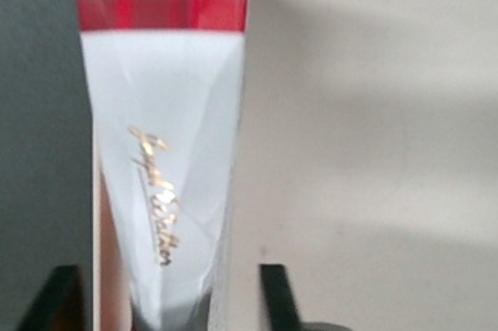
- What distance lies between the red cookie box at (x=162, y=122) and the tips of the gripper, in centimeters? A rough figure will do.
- About 6 cm straight-line.
